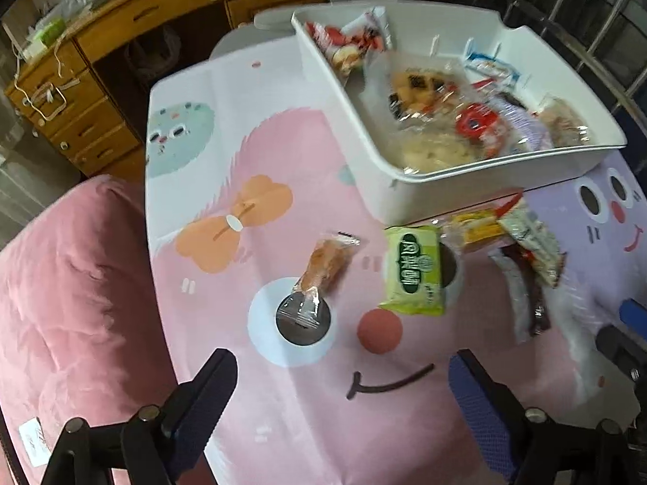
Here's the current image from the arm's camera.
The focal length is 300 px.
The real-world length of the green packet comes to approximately 2.7 inches.
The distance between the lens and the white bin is 6.8 inches.
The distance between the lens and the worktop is 7.6 inches.
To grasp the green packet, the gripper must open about 1.8 inches.
